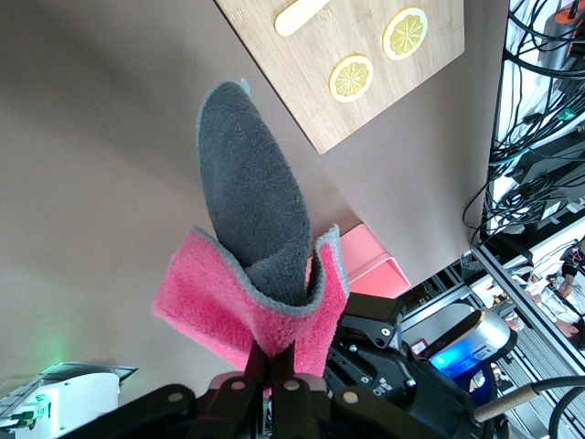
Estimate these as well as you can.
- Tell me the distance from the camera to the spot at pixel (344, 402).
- About 106 millimetres.
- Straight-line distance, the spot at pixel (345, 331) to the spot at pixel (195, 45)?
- That's roughly 298 millimetres.
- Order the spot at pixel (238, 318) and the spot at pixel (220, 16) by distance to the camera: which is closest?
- The spot at pixel (238, 318) is the nearer one.
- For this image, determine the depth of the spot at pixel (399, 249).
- It's about 936 millimetres away.
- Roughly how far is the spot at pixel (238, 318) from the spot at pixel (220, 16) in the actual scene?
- I'd say 302 millimetres.
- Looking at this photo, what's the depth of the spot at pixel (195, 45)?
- 341 millimetres.
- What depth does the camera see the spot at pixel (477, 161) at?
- The camera is 757 millimetres from the spot at pixel (477, 161).
